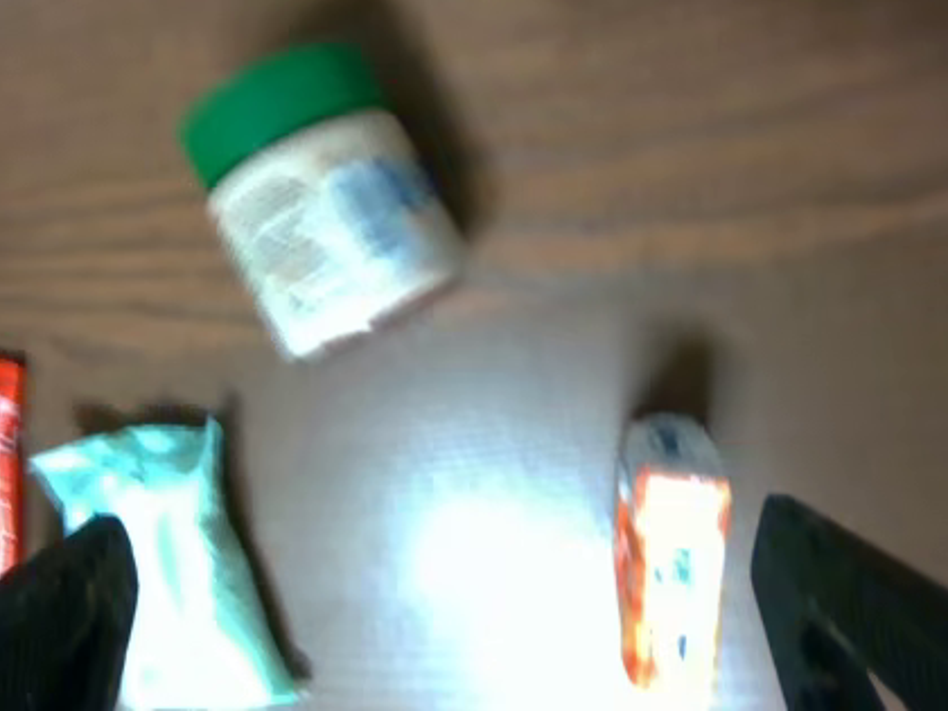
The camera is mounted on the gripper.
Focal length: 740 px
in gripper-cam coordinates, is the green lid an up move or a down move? Up
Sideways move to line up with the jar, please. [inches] 1.1in left
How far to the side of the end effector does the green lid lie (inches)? 1.4in left
